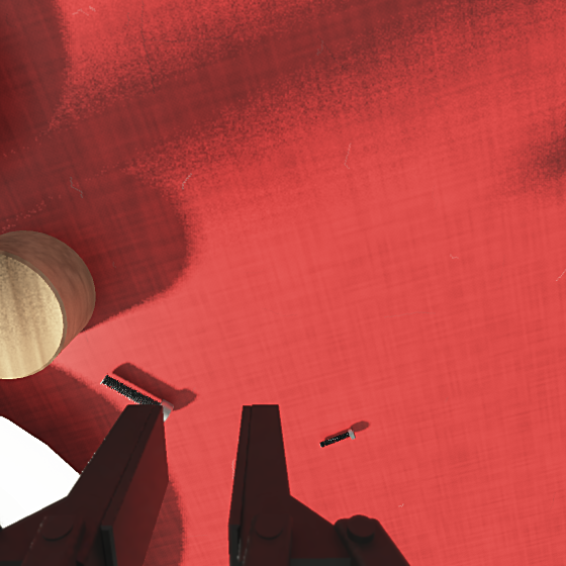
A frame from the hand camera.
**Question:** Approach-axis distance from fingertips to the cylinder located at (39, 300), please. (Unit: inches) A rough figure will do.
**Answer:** 2 inches in the pointing direction.

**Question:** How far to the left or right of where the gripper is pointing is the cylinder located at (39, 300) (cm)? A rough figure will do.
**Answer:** My estimate is 7 centimetres to the left.

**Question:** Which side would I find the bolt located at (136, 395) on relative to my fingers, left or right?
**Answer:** Left, that's it.

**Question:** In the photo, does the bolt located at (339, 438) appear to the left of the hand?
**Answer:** no

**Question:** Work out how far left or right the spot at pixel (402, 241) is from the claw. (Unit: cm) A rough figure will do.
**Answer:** About 7 centimetres to the right, I think.

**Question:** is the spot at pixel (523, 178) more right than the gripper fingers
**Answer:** yes

